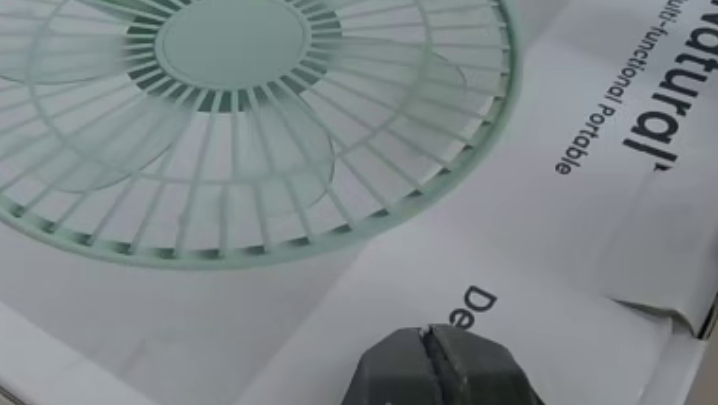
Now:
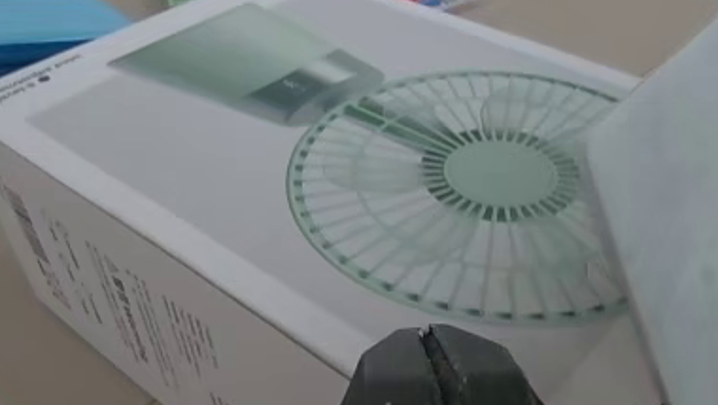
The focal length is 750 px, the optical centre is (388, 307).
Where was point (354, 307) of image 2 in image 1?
out of view
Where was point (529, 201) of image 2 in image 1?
[268, 78]
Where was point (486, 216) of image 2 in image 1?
[204, 106]
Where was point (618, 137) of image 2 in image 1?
moved
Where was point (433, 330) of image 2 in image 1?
on the gripper
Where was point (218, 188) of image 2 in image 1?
out of view
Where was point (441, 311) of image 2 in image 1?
[120, 256]
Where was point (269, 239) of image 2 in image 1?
out of view
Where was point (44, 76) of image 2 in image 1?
out of view
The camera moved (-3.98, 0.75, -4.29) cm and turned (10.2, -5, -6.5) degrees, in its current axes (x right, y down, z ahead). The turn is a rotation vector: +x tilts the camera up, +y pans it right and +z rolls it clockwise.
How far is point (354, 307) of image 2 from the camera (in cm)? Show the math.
Match in image 1: out of view, so can't triangulate
Depth by eye ≈ 15.4 cm
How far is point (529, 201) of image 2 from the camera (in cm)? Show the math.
Match in image 1: (268, 78)
Lens distortion: small
Corrected for the turn = (268, 78) rotated by (-10.2, 5, 6.5) degrees = (356, 211)
Disparity in x = 356 - 529 = -173 px
Pixels from centre = 356 - 388 = -32 px
Depth = (focal length · move right - pixels from centre · move ahead) / disparity = (750 · (-3.98) - (-32) · (-4.29)) / (-173) = (-2985 - 137.28) / (-173) = -3122.28 / (-173) = 18.0 cm
